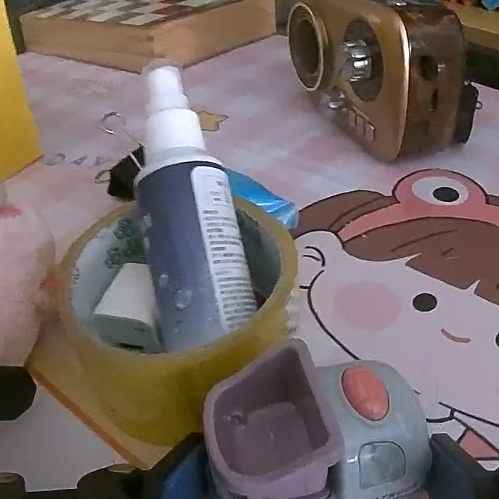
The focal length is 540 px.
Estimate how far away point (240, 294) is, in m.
0.170
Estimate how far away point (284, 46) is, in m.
0.448
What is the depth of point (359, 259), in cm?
23.7
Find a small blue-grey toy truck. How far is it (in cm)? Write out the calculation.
Position in the image: (320, 444)
Edges: (205, 443), (427, 423)
Size in pixels = sqrt((427 - 205)**2 + (443 - 423)**2) = 223 px
Actual size ~ 5.0 cm
Distance = focal length * actual size / size in pixels = 540 * 5.0 / 223 = 12.1 cm
